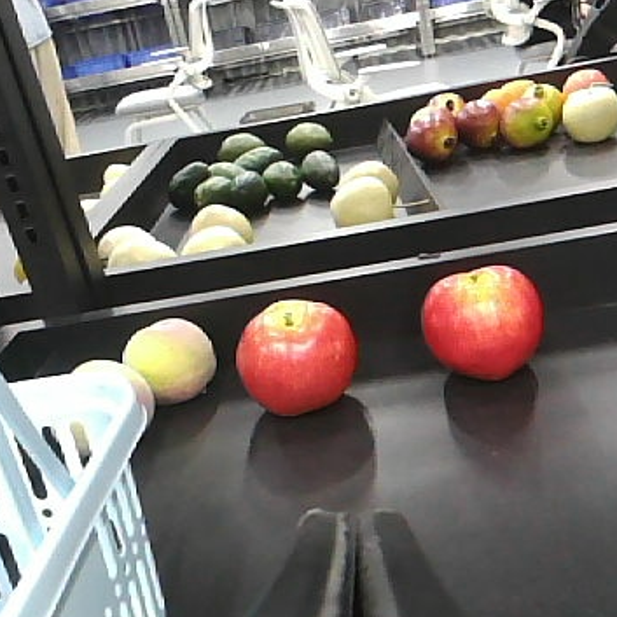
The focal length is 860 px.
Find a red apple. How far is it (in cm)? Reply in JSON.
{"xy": [481, 315], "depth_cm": 67.0}
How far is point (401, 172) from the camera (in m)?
1.256
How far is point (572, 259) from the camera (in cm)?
78.1
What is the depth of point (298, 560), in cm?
9.9
